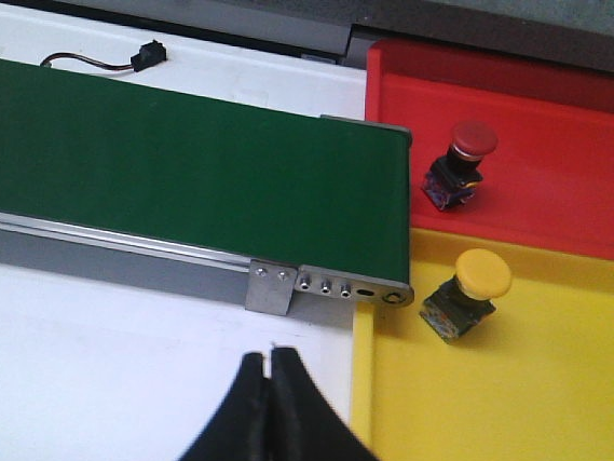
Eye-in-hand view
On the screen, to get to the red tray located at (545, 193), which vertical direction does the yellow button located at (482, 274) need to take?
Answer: up
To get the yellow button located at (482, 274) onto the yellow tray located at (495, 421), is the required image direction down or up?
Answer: down
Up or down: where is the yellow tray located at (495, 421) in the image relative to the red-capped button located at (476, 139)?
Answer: down
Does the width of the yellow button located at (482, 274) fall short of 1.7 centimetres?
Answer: nope
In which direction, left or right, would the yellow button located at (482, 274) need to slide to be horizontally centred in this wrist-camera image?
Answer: left
